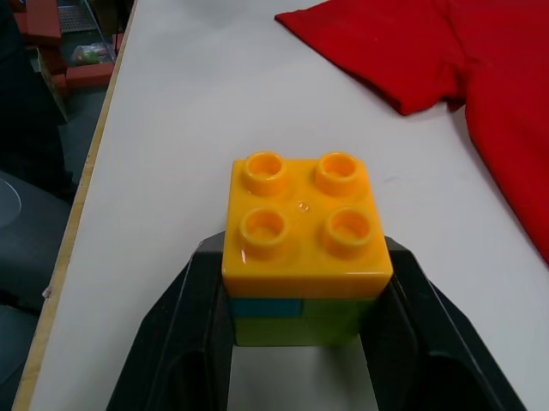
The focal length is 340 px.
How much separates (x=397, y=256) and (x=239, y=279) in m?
0.034

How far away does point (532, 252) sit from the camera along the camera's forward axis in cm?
11.3

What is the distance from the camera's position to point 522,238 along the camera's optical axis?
11.7cm

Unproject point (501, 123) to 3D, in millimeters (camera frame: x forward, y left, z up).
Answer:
(151, -103, 36)

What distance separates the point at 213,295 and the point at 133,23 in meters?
0.242

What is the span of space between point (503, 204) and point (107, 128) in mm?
172

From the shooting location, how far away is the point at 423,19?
227 mm

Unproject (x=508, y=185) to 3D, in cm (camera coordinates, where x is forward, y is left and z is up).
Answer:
(13.0, -9.1, 0.7)

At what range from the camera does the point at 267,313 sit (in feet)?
0.246

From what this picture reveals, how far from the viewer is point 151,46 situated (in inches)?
8.38

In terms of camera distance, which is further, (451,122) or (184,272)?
(451,122)

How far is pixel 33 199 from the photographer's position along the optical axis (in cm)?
29.3

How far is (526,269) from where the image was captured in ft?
0.357

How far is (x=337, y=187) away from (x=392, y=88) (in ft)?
0.386

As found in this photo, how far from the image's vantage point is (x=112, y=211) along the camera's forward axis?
4.83 inches

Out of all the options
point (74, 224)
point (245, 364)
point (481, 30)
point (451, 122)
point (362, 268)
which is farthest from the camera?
point (481, 30)

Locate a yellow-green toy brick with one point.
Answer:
(304, 248)

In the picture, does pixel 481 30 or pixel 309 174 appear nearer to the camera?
pixel 309 174
